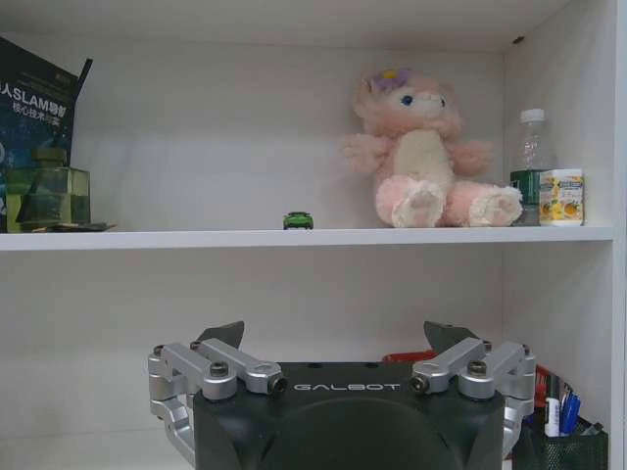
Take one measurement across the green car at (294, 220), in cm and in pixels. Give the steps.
Actual size ≈ 3.9 cm
Opposite edges: (283, 220), (313, 220)
Apparent size = 313 - 283 = 30 px
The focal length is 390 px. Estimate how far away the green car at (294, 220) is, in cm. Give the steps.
Distance = focal length × actual size / apparent size = 390 × 3.9 / 30 = 50.7 cm
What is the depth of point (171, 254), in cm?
66.4
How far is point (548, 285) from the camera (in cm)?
61.0
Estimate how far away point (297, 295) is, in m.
0.689
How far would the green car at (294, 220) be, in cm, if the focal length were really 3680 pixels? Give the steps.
Distance = focal length × actual size / apparent size = 3680 × 3.9 / 30 = 478.4 cm
